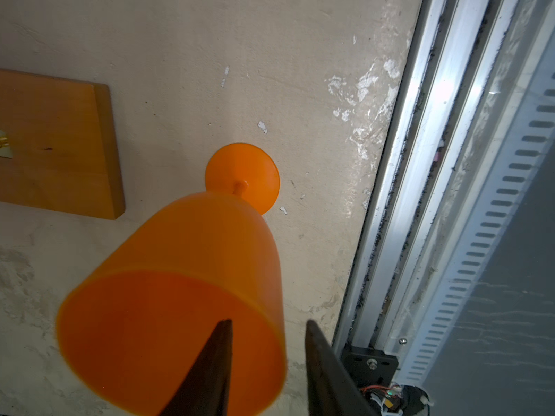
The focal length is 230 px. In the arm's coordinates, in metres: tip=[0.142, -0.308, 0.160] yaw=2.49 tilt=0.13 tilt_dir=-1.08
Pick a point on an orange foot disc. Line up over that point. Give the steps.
Orange foot disc: at (241, 171)
Where the gripper would land: (282, 191)
Gap right in the image ≈ -0.039 m
Gap up in the image ≈ 0.019 m
Image right, in the arm's axes = (cos(yaw), sin(yaw)) = (cos(2.49), sin(2.49)) = (-0.795, 0.606)
Image up, in the arm's axes = (-sin(yaw), cos(yaw)) = (-0.606, -0.795)
Move = gap right × image right + gap up × image up = -0.039 × (-0.795, 0.606) + 0.019 × (-0.606, -0.795) = (0.019, -0.039) m
Goal = tip + move = (0.142, -0.308) + (0.019, -0.039) = (0.161, -0.347) m
Length of the move = √(0.019² + (-0.039)²) = 0.043 m
Lined up to begin with (within 0.02 m)? 0.043 ≥ 0.02, so no
